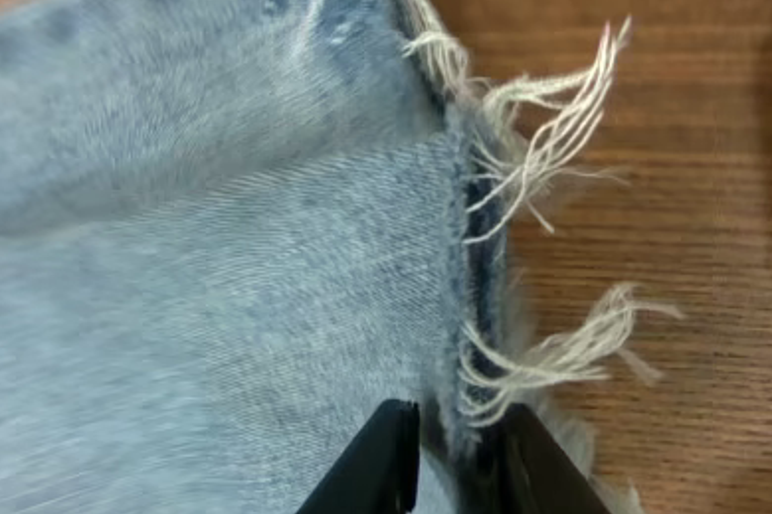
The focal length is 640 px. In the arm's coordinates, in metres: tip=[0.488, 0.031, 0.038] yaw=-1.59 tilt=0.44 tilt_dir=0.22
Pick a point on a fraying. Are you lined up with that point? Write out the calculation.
Fraying: at (563, 358)
Where the gripper would land: (473, 365)
Offset right in the picture ≈ 0.018 m
Offset up in the picture ≈ 0.000 m
Picture right, in the arm's axes = (cos(yaw), sin(yaw)) = (cos(-1.59), sin(-1.59)) = (-0.019, -1.000)
Picture up, in the arm's axes = (-sin(yaw), cos(yaw)) = (1.000, -0.019)
Move = offset right × picture right + offset up × picture up = 0.018 × (-0.019, -1.000) + 0.000 × (1.000, -0.019) = (0.000, -0.018) m
Target = tip + move = (0.488, 0.031) + (0.000, -0.018) = (0.488, 0.013) m
Length of the move = √(0.000² + (-0.018)²) = 0.018 m
Lined up (within 0.02 m)? 0.018 < 0.02, so yes
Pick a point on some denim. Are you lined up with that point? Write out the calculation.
Denim: at (153, 267)
Where the gripper would land: (473, 365)
Offset right in the picture ≈ -0.074 m
Offset up in the picture ≈ 0.018 m
Picture right, in the arm's axes = (cos(yaw), sin(yaw)) = (cos(-1.59), sin(-1.59)) = (-0.019, -1.000)
Picture up, in the arm's axes = (-sin(yaw), cos(yaw)) = (1.000, -0.019)
Move = offset right × picture right + offset up × picture up = -0.074 × (-0.019, -1.000) + 0.018 × (1.000, -0.019) = (0.019, 0.074) m
Target = tip + move = (0.488, 0.031) + (0.019, 0.074) = (0.507, 0.105) m
Length of the move = √(0.019² + 0.074²) = 0.076 m
Lined up (within 0.02 m)? 0.076 ≥ 0.02, so no
